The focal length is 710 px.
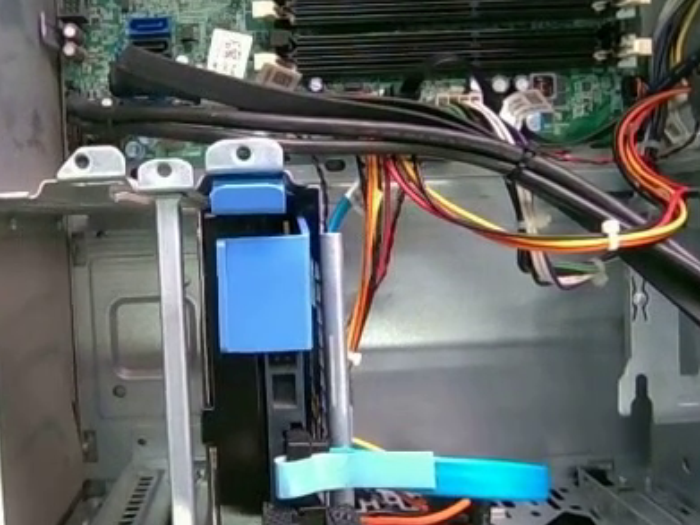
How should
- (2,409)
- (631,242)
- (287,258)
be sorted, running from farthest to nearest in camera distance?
(631,242) > (2,409) > (287,258)

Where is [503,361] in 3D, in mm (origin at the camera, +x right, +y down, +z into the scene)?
(69, 45, 331)

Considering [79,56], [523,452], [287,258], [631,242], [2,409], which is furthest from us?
[523,452]

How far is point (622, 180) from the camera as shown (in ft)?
1.03

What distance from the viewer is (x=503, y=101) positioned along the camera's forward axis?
11.68 inches

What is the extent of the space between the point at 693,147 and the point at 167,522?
251 mm

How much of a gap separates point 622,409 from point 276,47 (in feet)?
0.63

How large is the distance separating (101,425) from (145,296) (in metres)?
0.06

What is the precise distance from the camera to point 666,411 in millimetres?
278

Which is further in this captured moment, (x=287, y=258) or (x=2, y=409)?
(x=2, y=409)

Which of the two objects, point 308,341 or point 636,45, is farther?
point 636,45

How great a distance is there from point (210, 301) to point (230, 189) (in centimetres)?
2.6

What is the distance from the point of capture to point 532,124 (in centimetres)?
30.2

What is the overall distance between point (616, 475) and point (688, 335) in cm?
8.8

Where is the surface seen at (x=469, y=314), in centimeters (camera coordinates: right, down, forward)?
(5.3, 2.3, 32.9)

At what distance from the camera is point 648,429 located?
0.34 metres

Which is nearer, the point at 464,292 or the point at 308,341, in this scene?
the point at 308,341

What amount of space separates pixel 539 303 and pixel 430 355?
55 millimetres

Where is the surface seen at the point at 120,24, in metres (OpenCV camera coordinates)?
(-0.096, -0.099, 0.285)

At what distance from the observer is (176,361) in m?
0.16

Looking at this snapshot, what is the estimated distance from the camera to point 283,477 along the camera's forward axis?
0.15 m

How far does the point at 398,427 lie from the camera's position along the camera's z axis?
1.070ft

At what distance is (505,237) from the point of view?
0.23 meters
